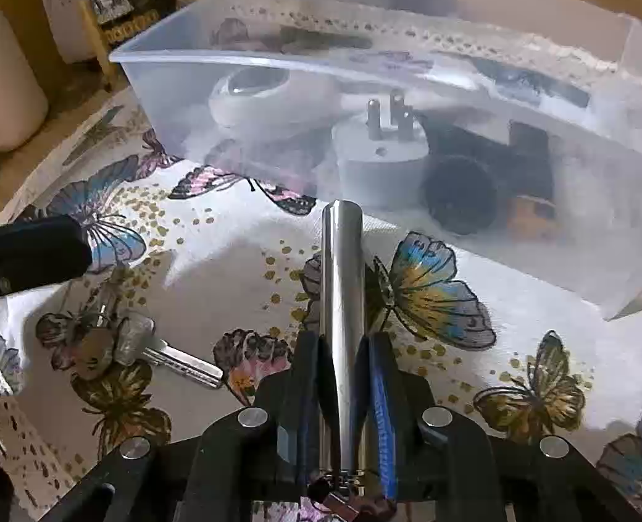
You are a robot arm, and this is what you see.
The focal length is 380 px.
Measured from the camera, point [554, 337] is 122 millimetres away.
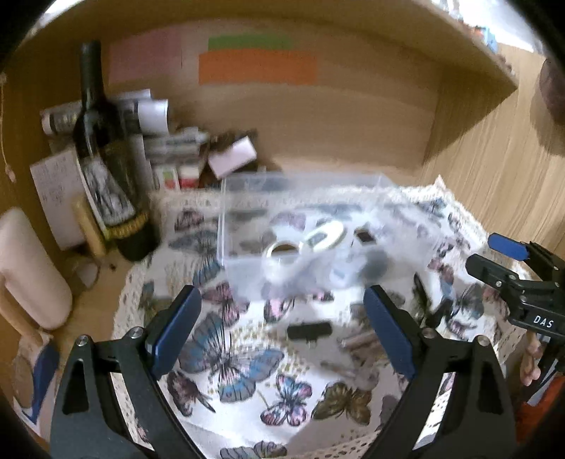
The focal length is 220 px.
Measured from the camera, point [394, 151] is 437 millimetres away.
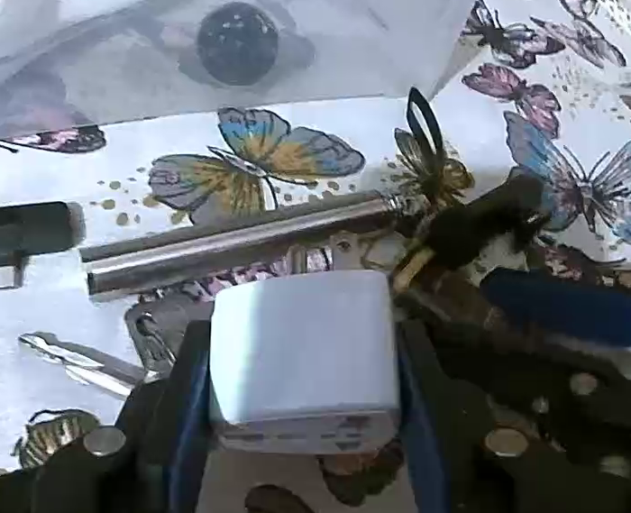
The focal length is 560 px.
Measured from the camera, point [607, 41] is 328 millimetres away.
